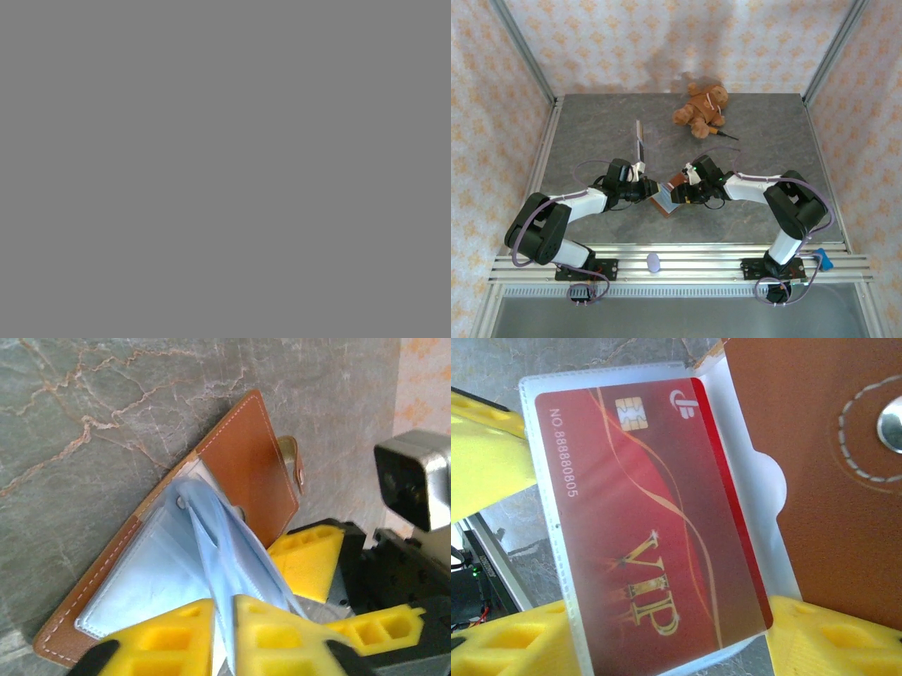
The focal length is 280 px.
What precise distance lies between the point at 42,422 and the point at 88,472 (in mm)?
22

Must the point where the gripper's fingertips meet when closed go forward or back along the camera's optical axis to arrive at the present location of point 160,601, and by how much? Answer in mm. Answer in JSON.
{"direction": "forward", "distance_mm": 33}

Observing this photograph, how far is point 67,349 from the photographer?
94 millimetres

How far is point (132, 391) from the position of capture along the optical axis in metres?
0.114

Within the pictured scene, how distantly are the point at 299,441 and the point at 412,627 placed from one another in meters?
0.167

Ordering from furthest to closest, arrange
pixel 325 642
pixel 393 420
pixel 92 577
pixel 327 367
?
1. pixel 393 420
2. pixel 327 367
3. pixel 92 577
4. pixel 325 642

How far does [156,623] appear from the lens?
0.234 feet

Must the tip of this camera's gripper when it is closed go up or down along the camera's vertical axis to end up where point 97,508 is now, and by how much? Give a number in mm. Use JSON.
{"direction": "up", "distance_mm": 35}

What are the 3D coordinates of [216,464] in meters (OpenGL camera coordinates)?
(-0.003, 0.023, -0.148)

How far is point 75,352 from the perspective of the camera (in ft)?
0.313

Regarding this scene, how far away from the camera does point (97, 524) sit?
0.108 meters

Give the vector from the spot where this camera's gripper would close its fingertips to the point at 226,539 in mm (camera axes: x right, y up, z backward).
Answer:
(1, 20, -35)

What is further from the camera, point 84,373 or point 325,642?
point 84,373

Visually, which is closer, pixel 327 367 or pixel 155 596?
pixel 155 596

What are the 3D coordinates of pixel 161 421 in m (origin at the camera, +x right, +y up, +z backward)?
(-0.028, 0.039, -0.127)

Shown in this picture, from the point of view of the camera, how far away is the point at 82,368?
0.322 ft

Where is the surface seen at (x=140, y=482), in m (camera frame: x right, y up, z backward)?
(-0.036, 0.011, -0.121)

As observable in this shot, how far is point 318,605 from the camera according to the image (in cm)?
31.8

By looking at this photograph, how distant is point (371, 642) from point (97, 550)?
0.119m

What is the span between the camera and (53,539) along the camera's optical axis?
9.6cm

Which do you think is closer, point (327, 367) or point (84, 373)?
point (84, 373)

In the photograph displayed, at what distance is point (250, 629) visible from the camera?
0.068m

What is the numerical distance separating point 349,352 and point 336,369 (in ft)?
0.168

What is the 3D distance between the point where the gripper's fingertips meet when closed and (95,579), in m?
0.052

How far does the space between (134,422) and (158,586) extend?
0.072 m

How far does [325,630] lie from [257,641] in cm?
1.7

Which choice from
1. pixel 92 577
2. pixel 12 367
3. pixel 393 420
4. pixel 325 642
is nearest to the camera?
pixel 325 642
